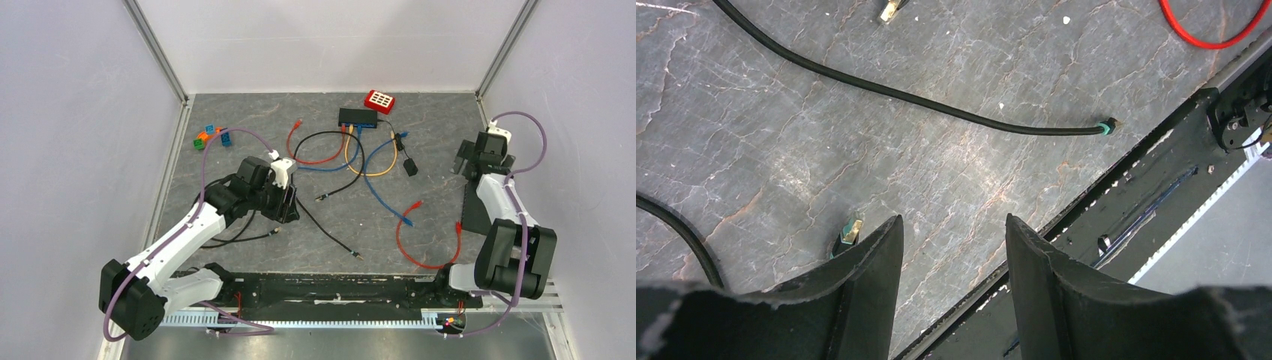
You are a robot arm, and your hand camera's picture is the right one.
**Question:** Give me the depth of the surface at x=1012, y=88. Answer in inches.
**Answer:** Roughly 11 inches.

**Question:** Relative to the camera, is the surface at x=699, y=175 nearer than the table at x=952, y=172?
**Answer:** Yes.

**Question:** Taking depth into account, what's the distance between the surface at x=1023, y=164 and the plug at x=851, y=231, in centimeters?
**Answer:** Roughly 16 centimeters.

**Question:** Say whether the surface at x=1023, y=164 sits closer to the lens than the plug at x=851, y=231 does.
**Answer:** No.

